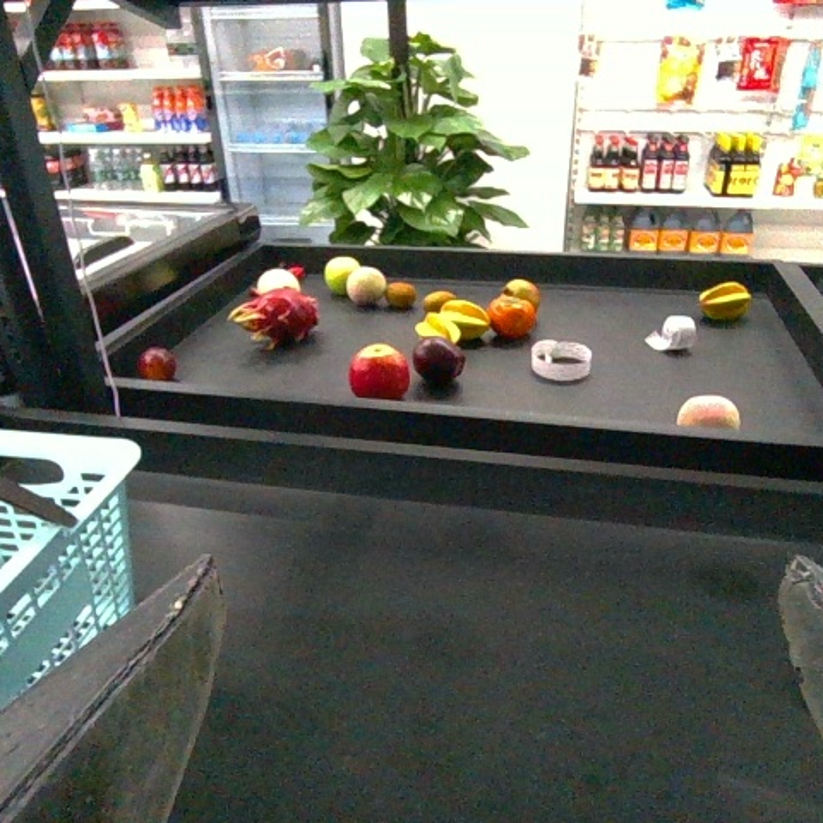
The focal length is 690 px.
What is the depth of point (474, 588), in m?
0.715
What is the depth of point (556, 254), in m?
1.515
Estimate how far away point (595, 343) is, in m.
1.250
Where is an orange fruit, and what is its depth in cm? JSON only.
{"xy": [511, 316], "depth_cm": 126.8}
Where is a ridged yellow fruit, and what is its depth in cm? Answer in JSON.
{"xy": [726, 300], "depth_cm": 130.0}
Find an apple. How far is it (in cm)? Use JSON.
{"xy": [379, 372], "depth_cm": 106.6}
